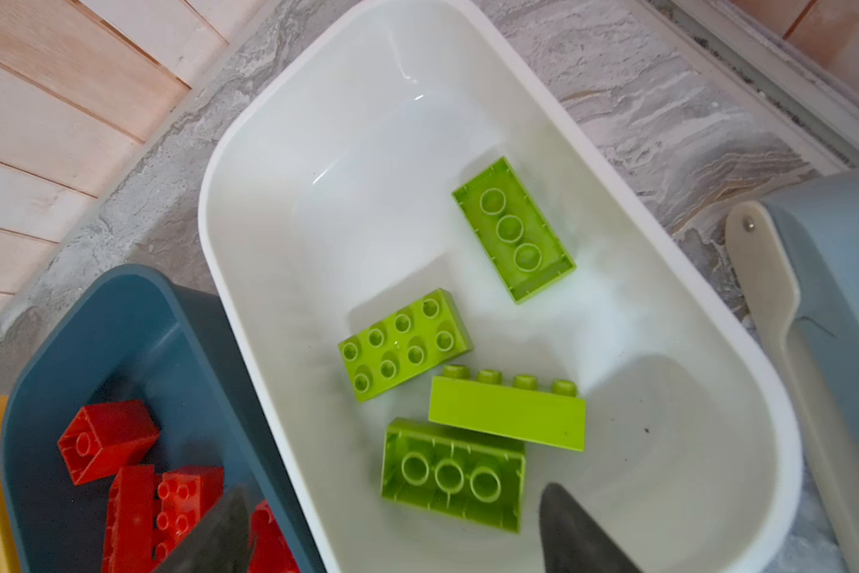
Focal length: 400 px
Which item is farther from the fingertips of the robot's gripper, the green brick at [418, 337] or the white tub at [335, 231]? The white tub
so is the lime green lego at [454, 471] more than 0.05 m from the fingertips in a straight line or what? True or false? True
